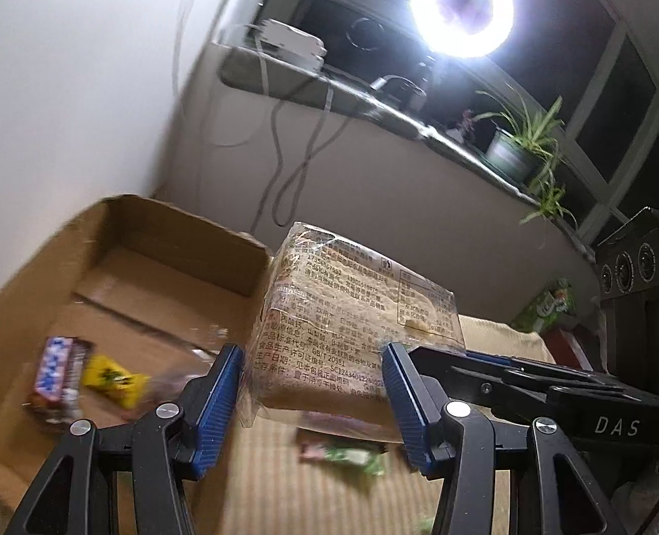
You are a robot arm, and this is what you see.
At which pixel can you see any box, and how far away, in millimetres?
Answer:
x=128, y=287, 238 mm
Report the point-to-point distance between the point at x=410, y=514 and the point at x=436, y=259. Use millimetres. No need to be exact. Tell me briefly.
Answer:
Straight line: 677 mm.
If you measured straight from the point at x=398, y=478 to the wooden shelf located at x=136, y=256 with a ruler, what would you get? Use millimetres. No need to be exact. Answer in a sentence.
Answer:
I can't answer that: there isn't a wooden shelf in the photo.
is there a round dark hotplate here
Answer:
no
